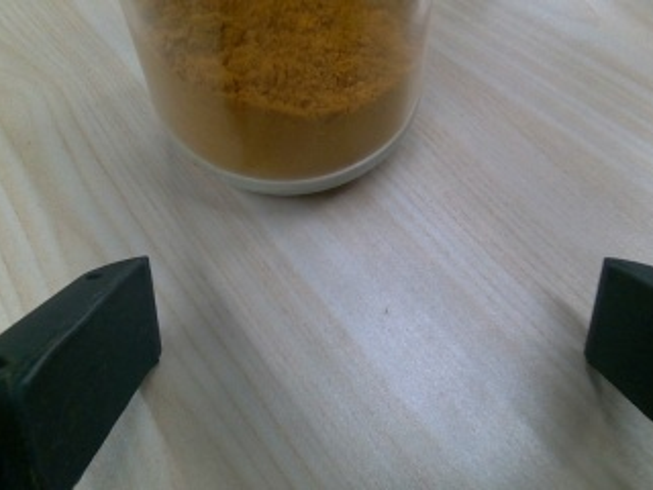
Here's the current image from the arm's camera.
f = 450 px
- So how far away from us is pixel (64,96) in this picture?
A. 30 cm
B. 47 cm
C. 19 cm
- C.
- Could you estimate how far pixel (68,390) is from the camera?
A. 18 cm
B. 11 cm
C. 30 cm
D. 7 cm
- D.
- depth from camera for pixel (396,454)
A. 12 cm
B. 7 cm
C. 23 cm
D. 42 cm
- A.
